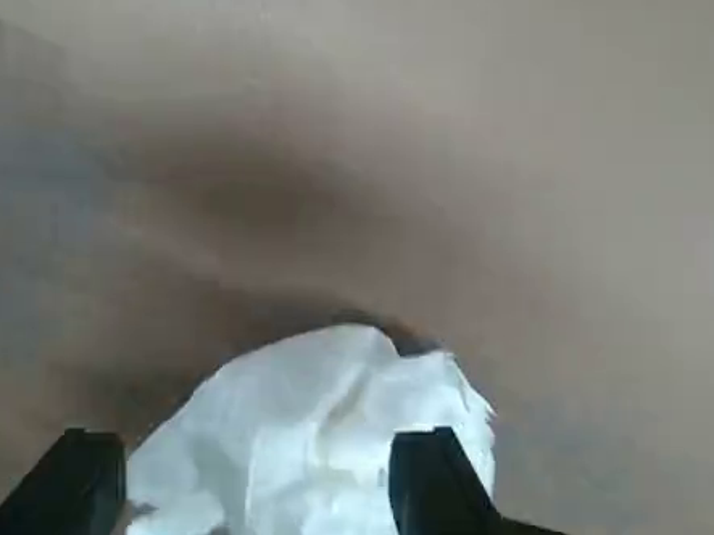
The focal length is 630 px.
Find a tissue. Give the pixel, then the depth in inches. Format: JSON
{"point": [313, 468], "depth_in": 7.4}
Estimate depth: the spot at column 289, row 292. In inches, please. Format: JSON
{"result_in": 8.4}
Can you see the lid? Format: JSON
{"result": false}
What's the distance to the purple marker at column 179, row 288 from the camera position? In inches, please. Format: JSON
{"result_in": null}
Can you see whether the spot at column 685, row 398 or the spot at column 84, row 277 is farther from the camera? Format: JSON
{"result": "spot at column 685, row 398"}
